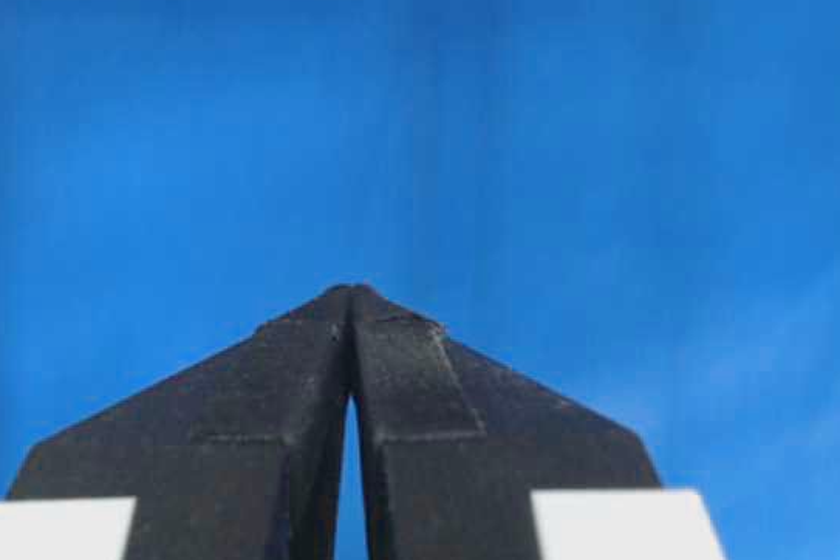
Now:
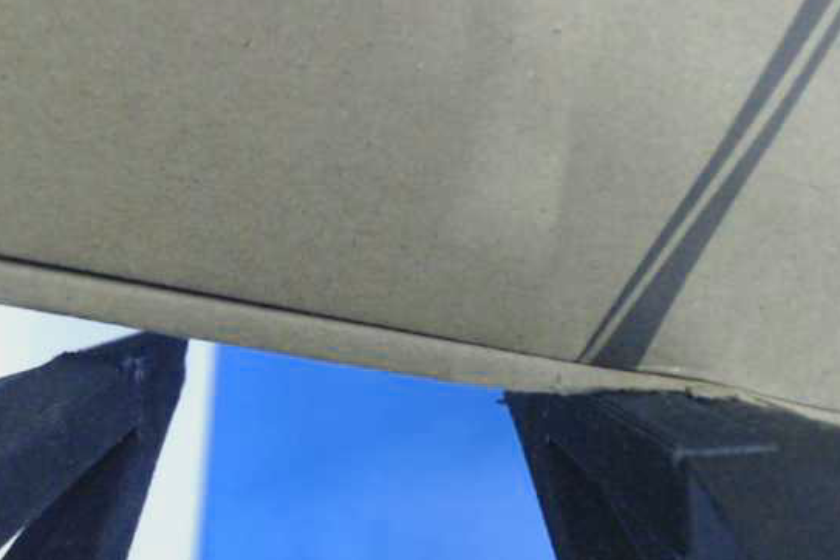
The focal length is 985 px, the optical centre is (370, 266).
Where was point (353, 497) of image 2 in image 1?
[46, 54]
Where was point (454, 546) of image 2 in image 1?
[152, 88]
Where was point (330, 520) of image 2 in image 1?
[27, 81]
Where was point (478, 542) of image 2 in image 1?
[176, 80]
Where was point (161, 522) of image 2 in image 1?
out of view
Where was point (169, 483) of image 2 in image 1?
out of view
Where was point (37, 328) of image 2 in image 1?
out of view
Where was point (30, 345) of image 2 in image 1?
out of view
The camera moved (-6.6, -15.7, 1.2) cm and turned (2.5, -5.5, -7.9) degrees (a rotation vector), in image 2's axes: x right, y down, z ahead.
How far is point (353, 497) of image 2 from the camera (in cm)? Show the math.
Same point in image 1: (46, 54)
Lens distortion: small
Corrected for the turn = (46, 54) rotated by (-2.5, 5.5, 7.9) degrees = (178, 69)
Parallax in y = 69 - 497 = -428 px
Pixels from centre = 69 - 266 = -197 px
Depth = (focal length × move down - pixels from centre × move ahead) / parallax = (985 × (-15.7) - (-197) × 1.2) / (-428) = (-15464.5 - (-236.4)) / (-428) = -15228.1 / (-428) = 35.6 cm
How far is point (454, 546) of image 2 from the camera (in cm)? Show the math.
Same point in image 1: (152, 88)
Lens distortion: small
Corrected for the turn = (152, 88) rotated by (-2.5, 5.5, 7.9) degrees = (273, 113)
Parallax in y = 113 - 546 = -433 px
Pixels from centre = 113 - 266 = -153 px
Depth = (focal length × move down - pixels from centre × move ahead) / parallax = (985 × (-15.7) - (-153) × 1.2) / (-433) = (-15464.5 - (-183.6)) / (-433) = -15280.9 / (-433) = 35.3 cm
